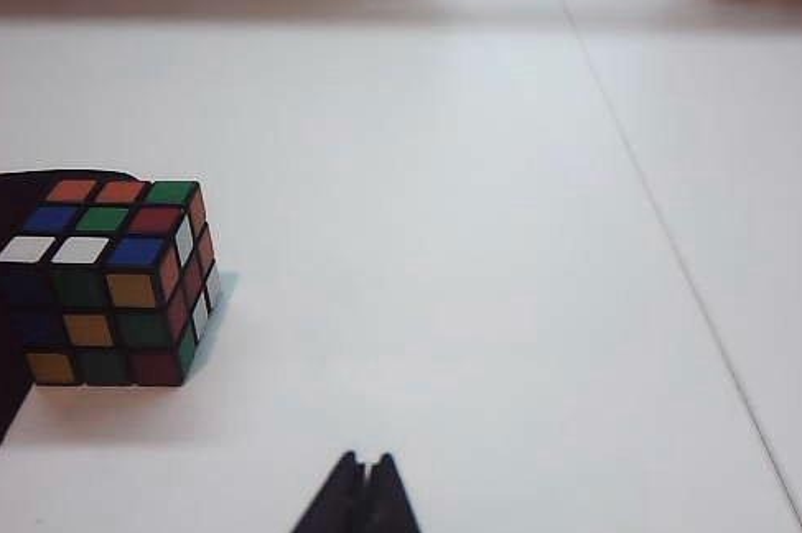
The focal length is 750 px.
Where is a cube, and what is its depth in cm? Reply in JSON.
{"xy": [107, 272], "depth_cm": 25.8}
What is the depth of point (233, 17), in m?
0.62
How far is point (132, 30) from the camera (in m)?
0.59
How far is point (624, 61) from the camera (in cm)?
56.0
